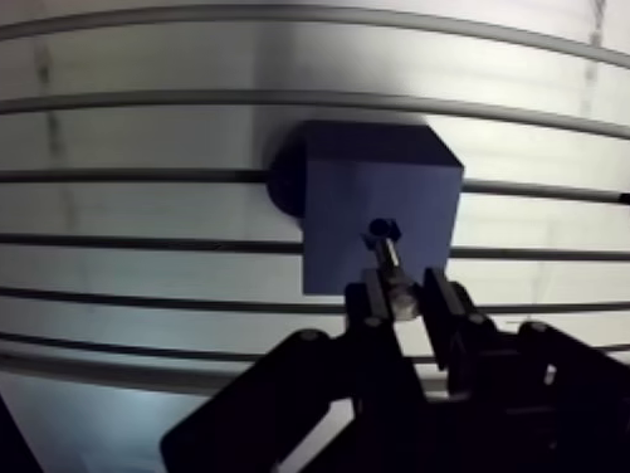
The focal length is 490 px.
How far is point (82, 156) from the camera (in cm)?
28.1
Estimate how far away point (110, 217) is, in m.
0.303
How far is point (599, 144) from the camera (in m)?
0.285
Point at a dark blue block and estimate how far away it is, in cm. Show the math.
Position in the image: (384, 170)
Opposite edges: (306, 208), (457, 205)
Apparent span = sqrt((457 - 306)^2 + (208 - 205)^2) = 151 px
Physical span: about 7.3 cm
Distance from the camera = focal length * physical span / apparent span = 490 * 7.3 / 151 = 23.7 cm
